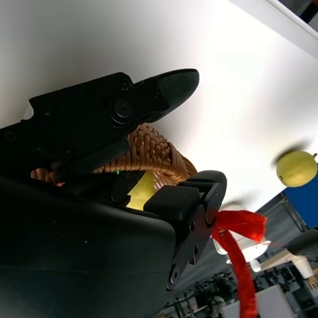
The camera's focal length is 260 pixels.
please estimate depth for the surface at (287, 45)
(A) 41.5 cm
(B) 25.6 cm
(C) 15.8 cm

B

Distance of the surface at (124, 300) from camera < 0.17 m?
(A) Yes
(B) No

A

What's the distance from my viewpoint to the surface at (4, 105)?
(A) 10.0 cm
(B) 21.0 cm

B

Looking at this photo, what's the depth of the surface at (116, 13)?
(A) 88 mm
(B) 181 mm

B

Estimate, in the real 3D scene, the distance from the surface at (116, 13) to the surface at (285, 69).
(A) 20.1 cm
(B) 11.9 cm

A

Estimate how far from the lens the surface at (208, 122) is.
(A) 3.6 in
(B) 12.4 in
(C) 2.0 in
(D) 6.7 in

B

